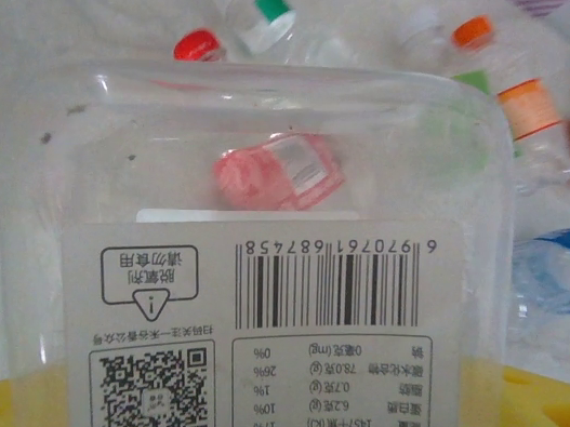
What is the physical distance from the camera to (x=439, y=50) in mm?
329

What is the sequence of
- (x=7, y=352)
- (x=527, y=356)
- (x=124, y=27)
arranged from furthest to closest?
(x=527, y=356) → (x=124, y=27) → (x=7, y=352)

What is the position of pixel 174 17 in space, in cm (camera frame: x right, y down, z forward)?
(-8.0, -14.2, 30.6)

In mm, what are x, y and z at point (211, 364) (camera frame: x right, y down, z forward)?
(-13, 26, 72)

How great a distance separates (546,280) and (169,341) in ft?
1.17

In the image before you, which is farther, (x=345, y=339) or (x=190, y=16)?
(x=190, y=16)

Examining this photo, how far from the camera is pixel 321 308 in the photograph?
0.246 feet

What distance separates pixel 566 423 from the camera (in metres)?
0.07

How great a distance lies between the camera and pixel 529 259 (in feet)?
1.16

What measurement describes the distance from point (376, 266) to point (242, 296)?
0.02m

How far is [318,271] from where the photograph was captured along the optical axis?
75 millimetres

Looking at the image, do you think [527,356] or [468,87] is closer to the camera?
[468,87]

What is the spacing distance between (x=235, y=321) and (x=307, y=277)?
0.01 meters

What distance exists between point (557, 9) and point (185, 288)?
1.778 ft

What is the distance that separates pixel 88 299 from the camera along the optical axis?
67 mm

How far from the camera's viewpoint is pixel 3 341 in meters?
0.22

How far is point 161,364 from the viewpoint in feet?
0.23
